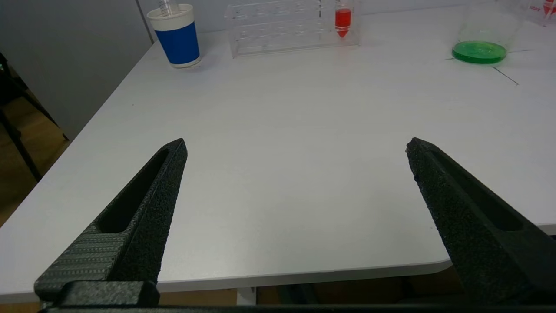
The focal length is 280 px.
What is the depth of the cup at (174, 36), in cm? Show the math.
True size ~ 6.6 cm
Edge pixels: (159, 40), (196, 32)
Size in pixels = sqrt((196 - 159)**2 + (40 - 32)**2) = 38 px
Depth = focal length * true size / size in pixels = 280 * 6.6 / 38 = 48.6 cm
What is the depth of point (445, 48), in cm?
46.9
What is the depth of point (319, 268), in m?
0.22
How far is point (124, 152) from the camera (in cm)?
35.5
